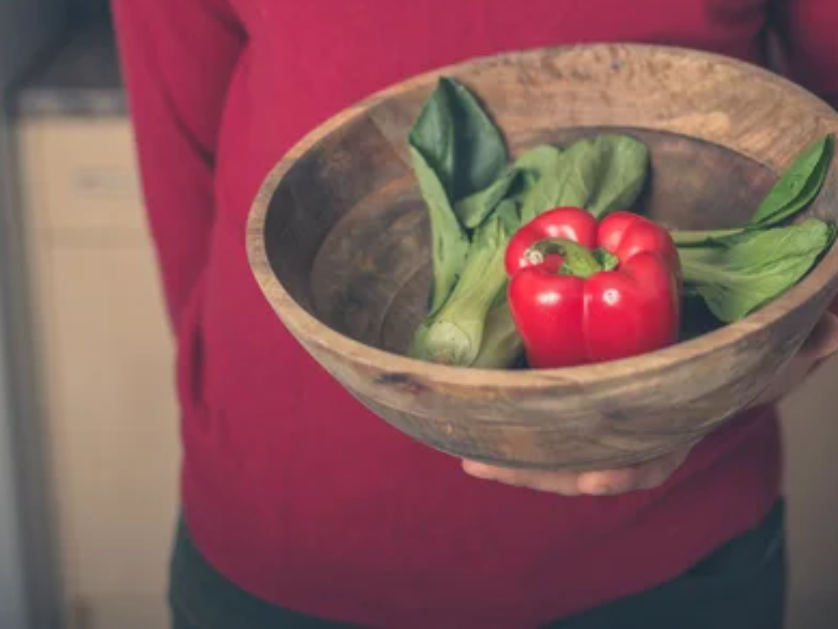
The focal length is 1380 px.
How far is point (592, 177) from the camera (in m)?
0.789
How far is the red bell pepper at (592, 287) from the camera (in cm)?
68.9
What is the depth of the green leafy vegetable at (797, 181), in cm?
71.3
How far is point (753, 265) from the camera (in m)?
0.691
